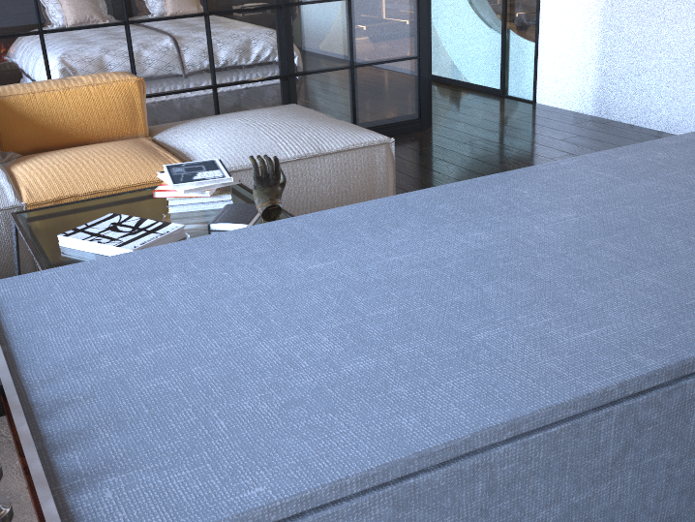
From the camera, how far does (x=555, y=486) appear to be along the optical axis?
0.77m

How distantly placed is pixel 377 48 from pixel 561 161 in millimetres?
3789

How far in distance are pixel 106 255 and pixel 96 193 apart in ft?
2.87

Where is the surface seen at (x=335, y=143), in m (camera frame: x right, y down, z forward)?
(-0.05, -0.50, 3.69)

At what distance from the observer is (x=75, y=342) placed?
90 cm

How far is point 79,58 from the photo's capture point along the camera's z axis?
4.31m

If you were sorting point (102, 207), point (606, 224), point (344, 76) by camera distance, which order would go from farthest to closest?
point (344, 76)
point (102, 207)
point (606, 224)

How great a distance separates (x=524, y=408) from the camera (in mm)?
738

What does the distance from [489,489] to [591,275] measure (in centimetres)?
36

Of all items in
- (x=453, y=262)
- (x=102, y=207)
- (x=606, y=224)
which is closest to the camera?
(x=453, y=262)

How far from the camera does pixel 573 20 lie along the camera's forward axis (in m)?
5.48

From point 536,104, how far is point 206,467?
18.2 ft

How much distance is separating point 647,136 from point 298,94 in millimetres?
1979

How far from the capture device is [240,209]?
8.65 ft

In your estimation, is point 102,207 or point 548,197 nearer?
point 548,197

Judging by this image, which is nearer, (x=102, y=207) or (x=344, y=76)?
(x=102, y=207)

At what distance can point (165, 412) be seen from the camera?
2.48ft

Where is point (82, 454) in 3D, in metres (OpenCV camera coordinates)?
(-0.22, 0.16, 0.70)

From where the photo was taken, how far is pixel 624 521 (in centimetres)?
84

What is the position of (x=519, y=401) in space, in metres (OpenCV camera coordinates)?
(0.15, 0.12, 0.75)

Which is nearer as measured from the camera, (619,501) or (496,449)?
(496,449)

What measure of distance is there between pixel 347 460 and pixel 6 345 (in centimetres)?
43

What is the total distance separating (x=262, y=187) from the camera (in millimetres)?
2456
